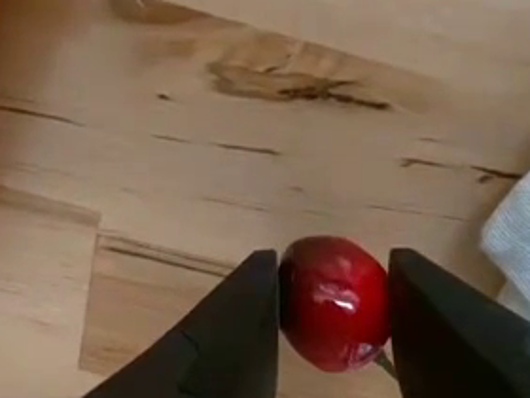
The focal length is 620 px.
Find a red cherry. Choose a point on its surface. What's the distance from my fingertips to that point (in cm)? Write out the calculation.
Where the fingertips would meet: pixel (343, 274), depth ≈ 10.9 cm
Red cherry: pixel (335, 326), depth ≈ 10.1 cm
Forward = object depth − fingertip depth = 10.1 − 10.9 = -0.8 cm
Right of the fingertips ≈ -0.2 cm
Down from the fingertips ≈ 0.7 cm
Total distance = √(forward² + right² + down²) = √((-0.8)² + (-0.2)² + 0.7²) = 1.1 cm
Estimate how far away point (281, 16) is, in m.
0.100
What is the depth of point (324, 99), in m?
0.106
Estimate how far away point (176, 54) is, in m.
0.105
